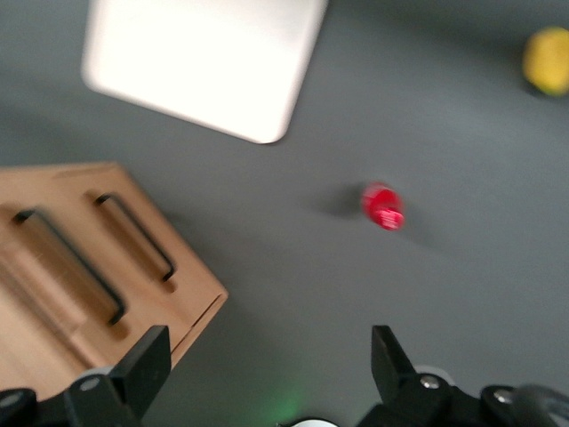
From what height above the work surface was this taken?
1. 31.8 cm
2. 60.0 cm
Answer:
2
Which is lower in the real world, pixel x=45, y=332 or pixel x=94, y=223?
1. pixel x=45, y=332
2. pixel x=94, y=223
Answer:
2
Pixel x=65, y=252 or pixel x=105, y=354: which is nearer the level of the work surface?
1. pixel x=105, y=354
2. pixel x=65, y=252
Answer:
2
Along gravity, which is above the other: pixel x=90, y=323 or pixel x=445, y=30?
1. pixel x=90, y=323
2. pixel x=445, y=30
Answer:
1
